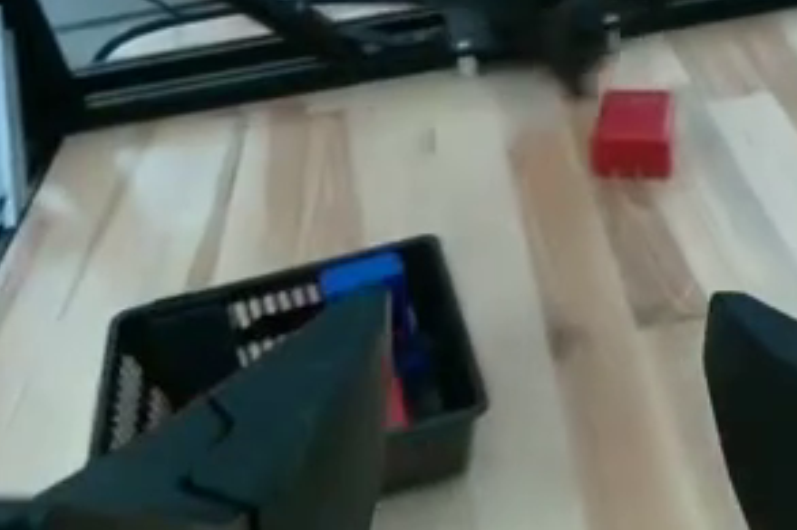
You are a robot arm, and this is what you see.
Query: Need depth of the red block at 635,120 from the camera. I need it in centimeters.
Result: It's roughly 52 centimeters from the lens.
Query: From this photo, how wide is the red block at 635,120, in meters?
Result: I'd estimate 0.04 meters.
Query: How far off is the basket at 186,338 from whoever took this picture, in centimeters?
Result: Approximately 40 centimeters.
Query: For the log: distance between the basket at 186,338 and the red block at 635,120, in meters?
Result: roughly 0.28 meters
